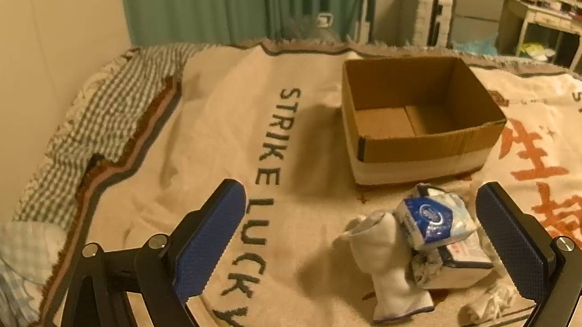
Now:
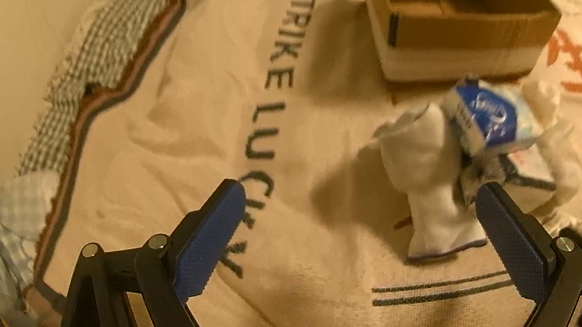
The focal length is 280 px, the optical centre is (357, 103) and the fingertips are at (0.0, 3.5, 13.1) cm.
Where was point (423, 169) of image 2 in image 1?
[380, 260]
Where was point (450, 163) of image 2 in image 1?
[402, 253]
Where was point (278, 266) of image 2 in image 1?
[272, 326]
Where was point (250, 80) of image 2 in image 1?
[243, 177]
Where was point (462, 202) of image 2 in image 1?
[412, 280]
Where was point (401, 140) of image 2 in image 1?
[363, 239]
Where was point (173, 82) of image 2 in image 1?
[179, 175]
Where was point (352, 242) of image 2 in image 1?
[329, 309]
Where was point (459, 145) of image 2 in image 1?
[407, 242]
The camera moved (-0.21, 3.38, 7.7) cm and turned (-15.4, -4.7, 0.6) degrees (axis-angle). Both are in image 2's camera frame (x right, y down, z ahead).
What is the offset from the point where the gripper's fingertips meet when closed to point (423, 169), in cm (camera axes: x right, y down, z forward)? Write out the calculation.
In image 1: (380, 260)
Lens distortion: large, but it has little effect on this depth
Corrected for the turn = (380, 260) rotated by (15.4, 4.7, -0.6) degrees = (401, 173)
Parallax in x = 401 - 423 = -22 px
Pixels from centre = 401 - 357 = 44 px
Depth = (focal length * move right - pixels from centre * move ahead) / parallax = (280 * (-0.21) - 44 * 7.7) / (-22) = (-58.8 - 338.8) / (-22) = -397.6 / (-22) = 18.1 cm
Right of the camera ≈ 4.4 cm
Down from the camera ≈ 4.4 cm
Offset = (right, down, depth) - fingertips = (4.4, 4.4, 18.1) - (0.0, 3.5, 13.1) = (4.4, 0.9, 5.0) cm
Between the fingers? no
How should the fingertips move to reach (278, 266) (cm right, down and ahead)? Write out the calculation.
In image 1: (272, 326)
Lens distortion: too large to triangulate
Depth by eye ≈ 19.2 cm
Right of the camera ≈ -6.4 cm
Down from the camera ≈ 13.1 cm
Offset = (right, down, depth) - fingertips = (-6.4, 13.1, 19.2) - (0.0, 3.5, 13.1) = (-6.4, 9.6, 6.1) cm
Between the fingers? no
